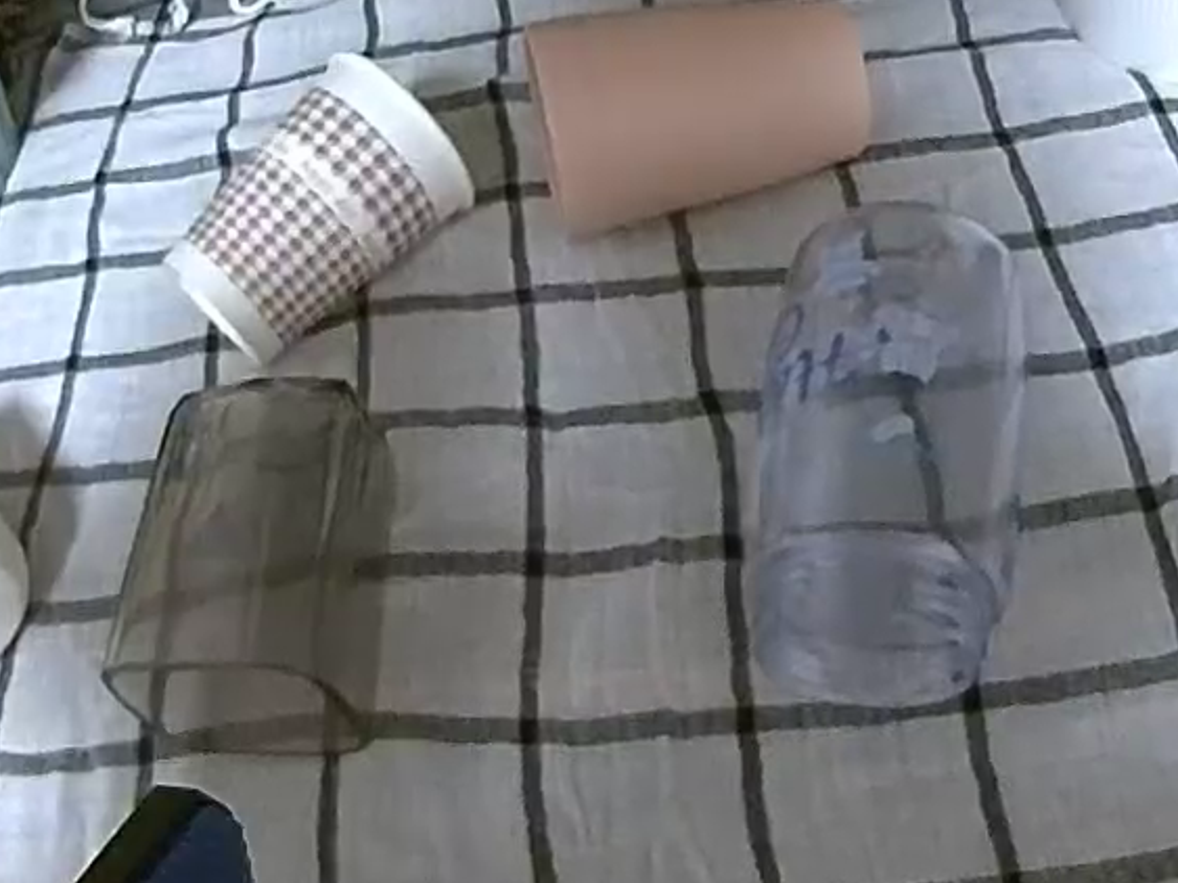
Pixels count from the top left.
Splitting the image down the middle, would the left piece hold more or less of the patterned paper cup at (346, 191) than the right piece?
Options: less | more
more

In the image, which direction should the tan cup at (660, 105) be nudged to increase its distance from the patterned paper cup at (346, 191), right or left?
Options: left | right
right

